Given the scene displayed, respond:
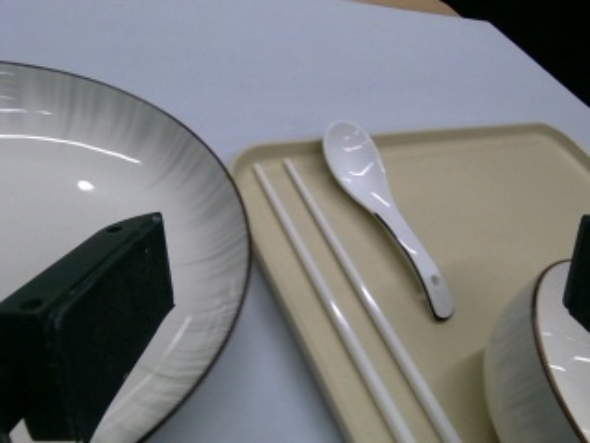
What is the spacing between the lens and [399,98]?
353 mm

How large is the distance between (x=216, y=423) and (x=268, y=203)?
0.366 ft

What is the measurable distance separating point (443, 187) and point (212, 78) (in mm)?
180

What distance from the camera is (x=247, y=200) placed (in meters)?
0.22

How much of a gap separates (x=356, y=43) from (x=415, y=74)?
68 millimetres

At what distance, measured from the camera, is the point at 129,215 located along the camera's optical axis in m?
0.19

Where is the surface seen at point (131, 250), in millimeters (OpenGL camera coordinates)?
(-31, -5, -79)

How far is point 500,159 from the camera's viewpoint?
13.24 inches

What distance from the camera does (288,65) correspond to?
326 mm

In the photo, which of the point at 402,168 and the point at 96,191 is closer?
the point at 96,191

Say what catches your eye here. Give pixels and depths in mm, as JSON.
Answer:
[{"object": "plate", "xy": [47, 167], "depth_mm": 196}]

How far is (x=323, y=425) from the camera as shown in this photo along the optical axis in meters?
0.16

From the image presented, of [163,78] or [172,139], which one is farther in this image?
[163,78]

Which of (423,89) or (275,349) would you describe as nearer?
(275,349)

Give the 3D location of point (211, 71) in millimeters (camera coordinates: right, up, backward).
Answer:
(-59, 106, -287)

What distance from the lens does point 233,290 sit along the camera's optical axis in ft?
0.52

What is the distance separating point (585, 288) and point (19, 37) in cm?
30.1

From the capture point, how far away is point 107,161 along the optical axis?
0.661 feet
